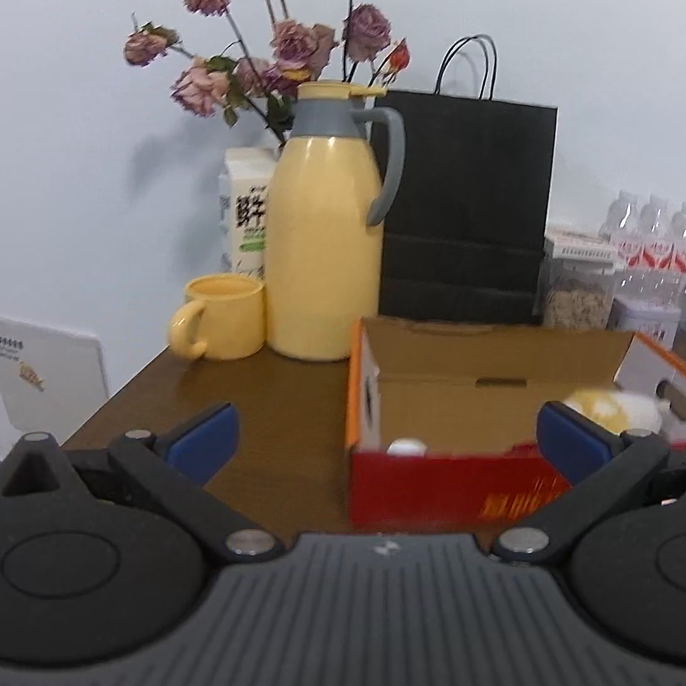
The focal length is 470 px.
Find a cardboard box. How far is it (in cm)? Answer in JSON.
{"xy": [466, 390], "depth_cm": 48.8}
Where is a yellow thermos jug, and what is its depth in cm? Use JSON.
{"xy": [327, 206], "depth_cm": 48.7}
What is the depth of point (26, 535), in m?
0.047
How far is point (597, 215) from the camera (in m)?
0.717
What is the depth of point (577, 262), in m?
0.593
